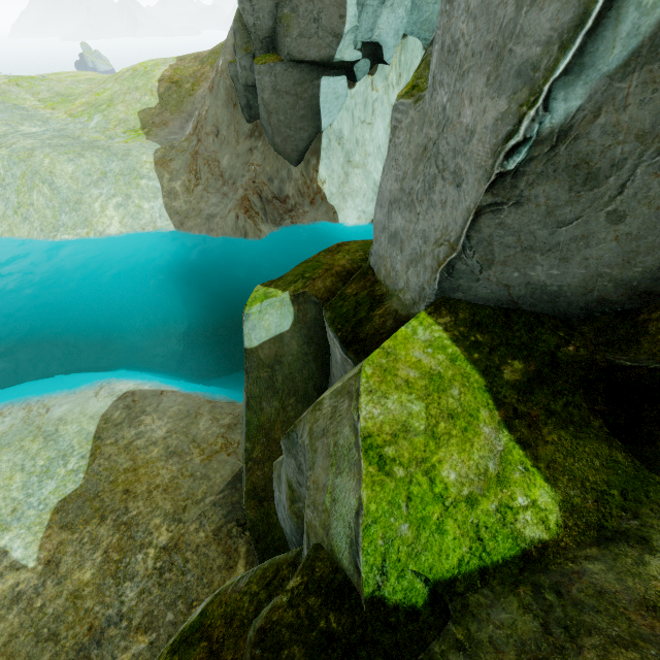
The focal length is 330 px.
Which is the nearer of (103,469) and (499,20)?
(499,20)

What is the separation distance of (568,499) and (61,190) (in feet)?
95.3

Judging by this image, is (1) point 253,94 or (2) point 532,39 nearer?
(2) point 532,39

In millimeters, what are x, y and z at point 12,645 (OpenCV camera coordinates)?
(-6892, 6847, 7172)

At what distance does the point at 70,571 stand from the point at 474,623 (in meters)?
10.3

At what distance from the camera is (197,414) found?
11.2m

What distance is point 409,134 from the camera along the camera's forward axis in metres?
4.75

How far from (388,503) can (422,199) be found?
364 centimetres

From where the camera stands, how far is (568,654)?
176cm

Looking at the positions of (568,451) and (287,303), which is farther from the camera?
(287,303)

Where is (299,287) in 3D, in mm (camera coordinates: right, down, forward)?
(-669, -941, 7254)

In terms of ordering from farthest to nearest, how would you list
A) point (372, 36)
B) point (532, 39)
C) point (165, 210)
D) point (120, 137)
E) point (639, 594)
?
point (120, 137)
point (165, 210)
point (372, 36)
point (532, 39)
point (639, 594)

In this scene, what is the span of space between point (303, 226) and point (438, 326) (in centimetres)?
1920

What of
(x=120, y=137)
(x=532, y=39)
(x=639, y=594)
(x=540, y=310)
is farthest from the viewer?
(x=120, y=137)

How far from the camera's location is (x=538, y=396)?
315 cm

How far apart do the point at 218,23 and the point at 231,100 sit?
1943 inches

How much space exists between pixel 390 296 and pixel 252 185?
714 inches

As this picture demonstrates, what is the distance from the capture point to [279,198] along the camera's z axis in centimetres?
2136

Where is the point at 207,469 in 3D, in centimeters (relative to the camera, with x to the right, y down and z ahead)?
(-363, 415, 981)

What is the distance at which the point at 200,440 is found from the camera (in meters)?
10.5

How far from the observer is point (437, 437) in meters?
2.96

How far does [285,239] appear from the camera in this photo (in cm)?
2120

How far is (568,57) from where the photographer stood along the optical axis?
2166 millimetres
